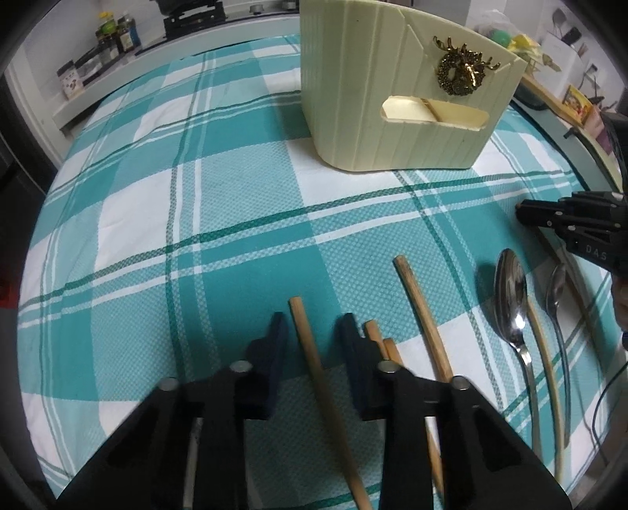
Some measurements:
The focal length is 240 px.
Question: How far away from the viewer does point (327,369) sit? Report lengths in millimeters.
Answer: approx. 113 mm

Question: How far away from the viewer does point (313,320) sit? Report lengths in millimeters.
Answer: approx. 124 mm

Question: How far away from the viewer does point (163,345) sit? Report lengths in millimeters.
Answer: approx. 114 mm

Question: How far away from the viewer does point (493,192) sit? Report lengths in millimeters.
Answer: approx. 169 mm

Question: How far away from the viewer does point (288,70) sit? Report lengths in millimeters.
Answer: approx. 259 mm

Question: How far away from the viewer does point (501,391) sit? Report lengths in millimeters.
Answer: approx. 100 mm

